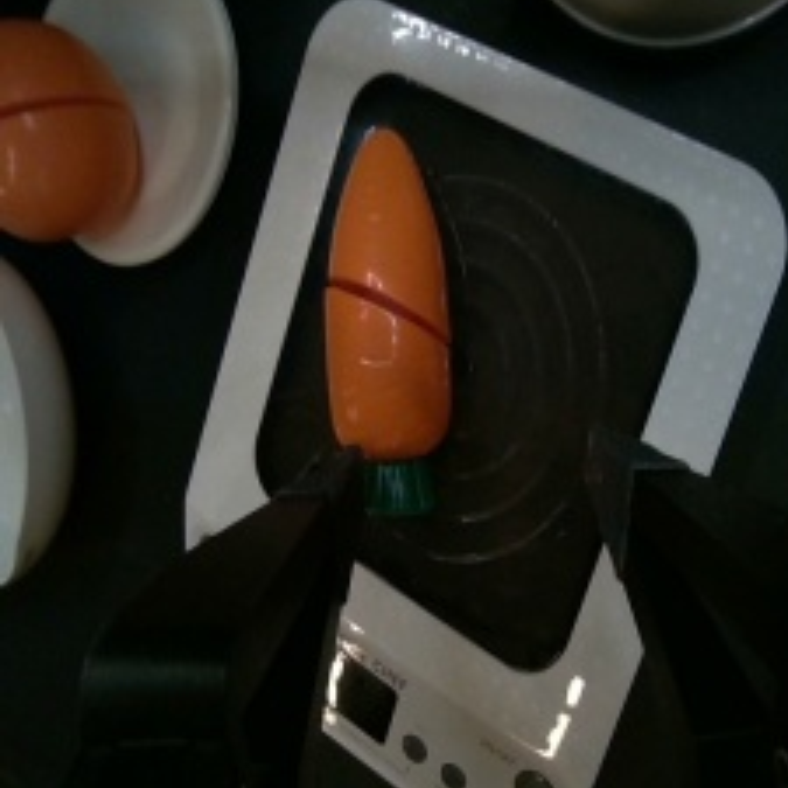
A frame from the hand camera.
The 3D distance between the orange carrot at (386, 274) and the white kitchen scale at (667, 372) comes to 3 inches.
